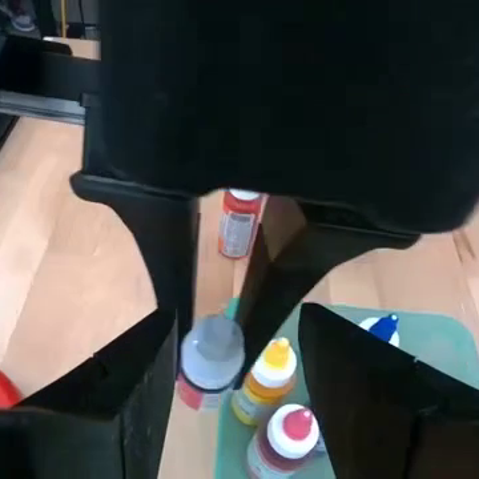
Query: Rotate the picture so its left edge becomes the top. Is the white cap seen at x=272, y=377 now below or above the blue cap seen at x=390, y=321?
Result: above
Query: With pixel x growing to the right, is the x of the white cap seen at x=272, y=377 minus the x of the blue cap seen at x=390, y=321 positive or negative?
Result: negative
